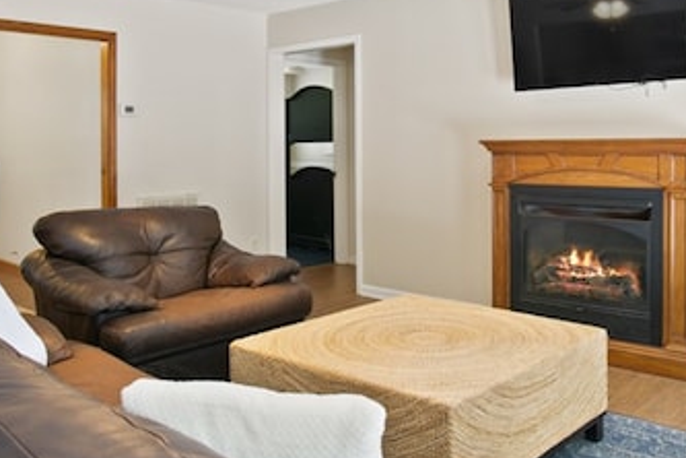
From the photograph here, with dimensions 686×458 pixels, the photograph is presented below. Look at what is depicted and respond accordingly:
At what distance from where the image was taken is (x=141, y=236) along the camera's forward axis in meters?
3.88

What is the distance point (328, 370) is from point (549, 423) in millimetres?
782

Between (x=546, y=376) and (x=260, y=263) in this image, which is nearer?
(x=546, y=376)

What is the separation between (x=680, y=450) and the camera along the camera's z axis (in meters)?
2.76

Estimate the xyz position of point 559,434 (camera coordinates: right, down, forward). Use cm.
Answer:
(77, 71, 257)

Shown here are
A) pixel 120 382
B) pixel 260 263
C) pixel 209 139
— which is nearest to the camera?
pixel 120 382

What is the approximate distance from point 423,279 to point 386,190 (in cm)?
73

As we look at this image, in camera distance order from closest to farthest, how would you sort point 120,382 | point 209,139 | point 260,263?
point 120,382
point 260,263
point 209,139

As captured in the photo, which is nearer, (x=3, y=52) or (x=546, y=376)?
(x=546, y=376)

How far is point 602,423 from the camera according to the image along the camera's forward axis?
2875mm

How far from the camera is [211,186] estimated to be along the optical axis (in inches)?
237

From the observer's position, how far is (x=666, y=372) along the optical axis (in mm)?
3614

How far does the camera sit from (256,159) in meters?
6.27

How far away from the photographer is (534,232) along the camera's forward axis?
4208mm

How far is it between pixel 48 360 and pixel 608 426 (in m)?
2.17

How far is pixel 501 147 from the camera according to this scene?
422 centimetres

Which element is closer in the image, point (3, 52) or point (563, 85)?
point (563, 85)

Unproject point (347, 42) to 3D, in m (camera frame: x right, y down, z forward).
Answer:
(0.04, -1.48, 5.56)

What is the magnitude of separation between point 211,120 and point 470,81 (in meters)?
2.28

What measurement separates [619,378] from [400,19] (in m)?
2.91

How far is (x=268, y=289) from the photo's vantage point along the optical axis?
3775 mm

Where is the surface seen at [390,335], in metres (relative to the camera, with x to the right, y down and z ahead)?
(0.19, 0.40, 2.82)

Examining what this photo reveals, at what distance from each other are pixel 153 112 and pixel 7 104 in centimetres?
219
